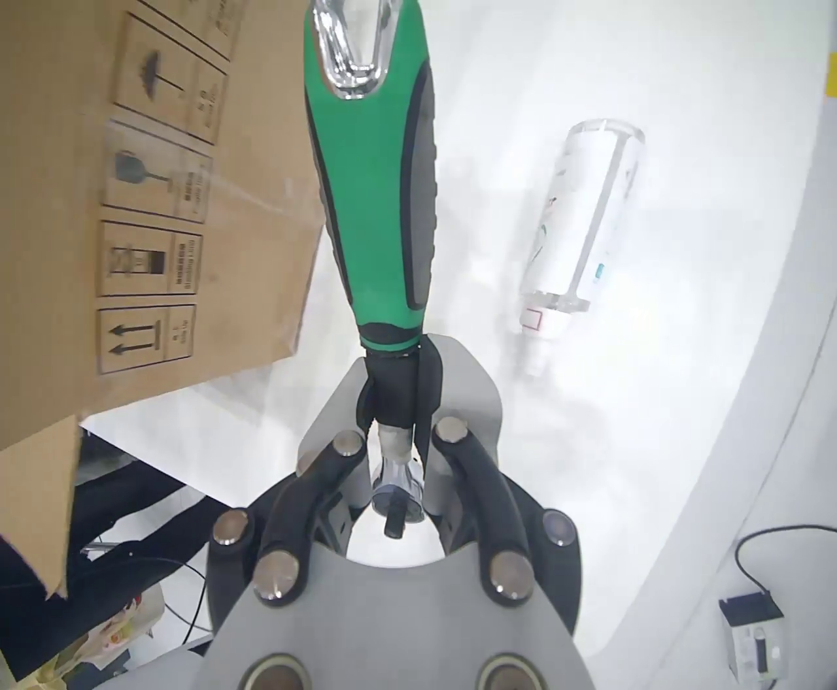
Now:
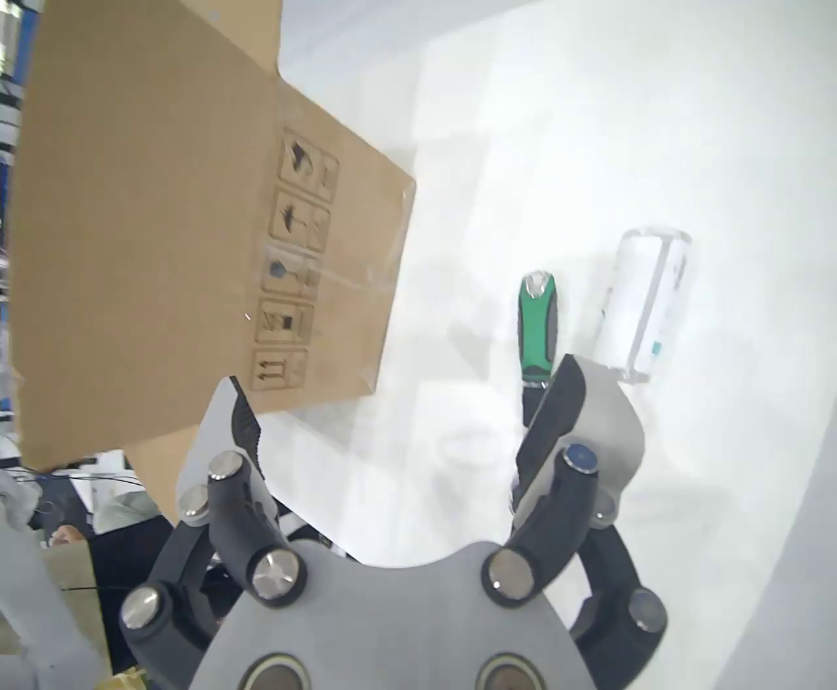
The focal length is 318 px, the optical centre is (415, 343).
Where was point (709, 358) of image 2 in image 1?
[647, 281]
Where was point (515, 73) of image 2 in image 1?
out of view
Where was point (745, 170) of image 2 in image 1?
[704, 67]
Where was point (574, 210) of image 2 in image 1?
[513, 101]
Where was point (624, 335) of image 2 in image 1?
[568, 254]
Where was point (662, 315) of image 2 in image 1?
[610, 230]
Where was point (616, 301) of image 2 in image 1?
[560, 214]
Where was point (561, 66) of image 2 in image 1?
out of view
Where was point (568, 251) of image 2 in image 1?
[504, 155]
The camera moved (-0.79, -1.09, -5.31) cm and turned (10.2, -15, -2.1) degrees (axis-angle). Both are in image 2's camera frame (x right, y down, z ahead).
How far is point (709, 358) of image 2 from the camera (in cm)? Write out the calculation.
In image 1: (647, 281)
Lens distortion: too large to triangulate
Depth by eye: about 20.3 cm
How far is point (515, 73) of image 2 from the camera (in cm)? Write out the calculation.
In image 1: out of view, so can't triangulate
Depth by eye: about 26.6 cm
